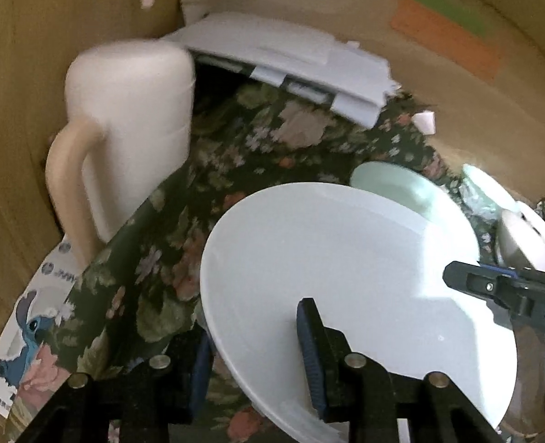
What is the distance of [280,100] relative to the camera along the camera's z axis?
0.868 ft

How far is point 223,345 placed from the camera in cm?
9.2

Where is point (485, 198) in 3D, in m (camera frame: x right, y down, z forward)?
(0.338, -0.042, 0.350)

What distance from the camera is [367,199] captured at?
194 mm

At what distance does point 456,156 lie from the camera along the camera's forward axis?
1.425 feet

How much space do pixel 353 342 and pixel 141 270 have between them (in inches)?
4.94

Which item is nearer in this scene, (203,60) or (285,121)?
(203,60)

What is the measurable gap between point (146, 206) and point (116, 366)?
0.10 meters

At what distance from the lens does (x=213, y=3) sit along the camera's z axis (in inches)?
11.81

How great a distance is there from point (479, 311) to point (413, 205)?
202mm

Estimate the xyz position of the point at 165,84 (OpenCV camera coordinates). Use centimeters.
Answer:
(-5.6, -7.4, 12.8)

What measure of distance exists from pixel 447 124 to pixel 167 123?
46.1 centimetres

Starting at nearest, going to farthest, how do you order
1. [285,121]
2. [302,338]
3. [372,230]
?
[302,338], [372,230], [285,121]

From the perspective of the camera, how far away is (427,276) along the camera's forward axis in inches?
6.64

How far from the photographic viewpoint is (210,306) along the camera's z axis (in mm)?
104

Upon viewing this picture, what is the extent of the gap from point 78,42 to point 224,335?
0.19 metres

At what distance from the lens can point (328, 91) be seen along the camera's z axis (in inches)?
8.31

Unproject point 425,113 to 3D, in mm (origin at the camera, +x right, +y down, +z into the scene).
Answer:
(218, -155, 336)

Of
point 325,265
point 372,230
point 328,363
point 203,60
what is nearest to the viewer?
point 328,363

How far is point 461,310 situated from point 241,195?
21.2 cm

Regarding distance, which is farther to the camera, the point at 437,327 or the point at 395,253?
the point at 395,253

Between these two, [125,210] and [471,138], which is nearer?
[125,210]

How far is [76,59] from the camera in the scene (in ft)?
0.36
